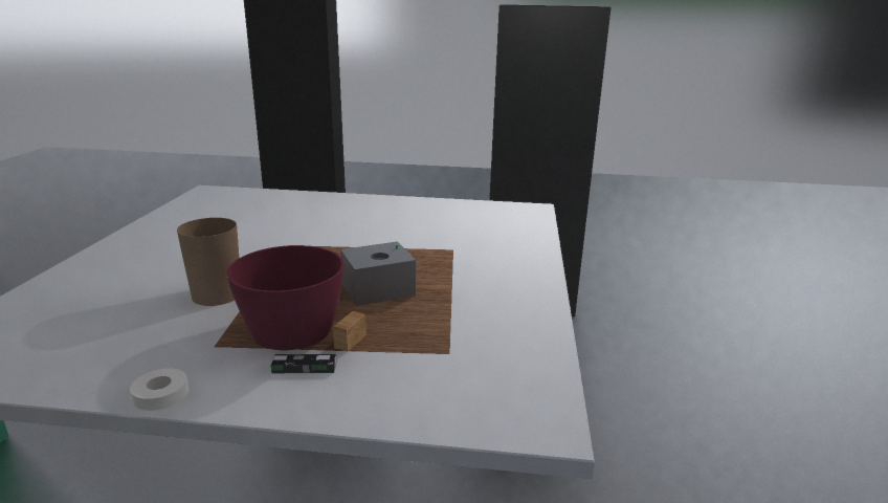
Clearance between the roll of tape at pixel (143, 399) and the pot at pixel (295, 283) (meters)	0.12
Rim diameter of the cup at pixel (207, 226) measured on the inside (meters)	0.10
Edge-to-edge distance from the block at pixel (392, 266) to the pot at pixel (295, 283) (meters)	0.04
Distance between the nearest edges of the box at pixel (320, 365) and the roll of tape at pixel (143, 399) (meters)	0.11
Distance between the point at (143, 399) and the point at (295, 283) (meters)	0.32
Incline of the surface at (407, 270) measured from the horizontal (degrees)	90
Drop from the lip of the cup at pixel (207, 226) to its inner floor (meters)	0.13
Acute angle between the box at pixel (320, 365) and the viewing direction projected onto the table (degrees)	87
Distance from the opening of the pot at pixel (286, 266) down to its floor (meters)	0.11
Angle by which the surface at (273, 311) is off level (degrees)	79
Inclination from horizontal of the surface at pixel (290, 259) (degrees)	81
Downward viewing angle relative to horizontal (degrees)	23
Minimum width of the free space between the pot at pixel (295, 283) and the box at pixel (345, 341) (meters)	0.02
